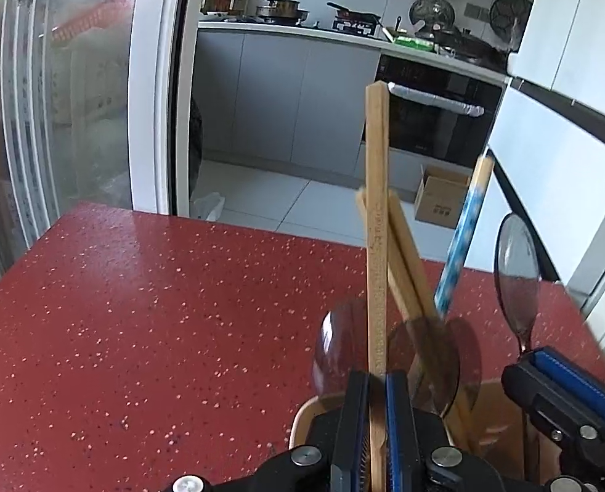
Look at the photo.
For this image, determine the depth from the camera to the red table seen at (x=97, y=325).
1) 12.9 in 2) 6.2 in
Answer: 1)
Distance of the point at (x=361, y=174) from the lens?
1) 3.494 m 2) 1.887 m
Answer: 2)
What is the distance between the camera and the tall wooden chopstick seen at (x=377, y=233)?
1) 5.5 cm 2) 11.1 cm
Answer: 2)
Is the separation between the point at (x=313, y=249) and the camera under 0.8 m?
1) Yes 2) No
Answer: 1)
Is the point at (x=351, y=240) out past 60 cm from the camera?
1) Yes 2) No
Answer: 1)
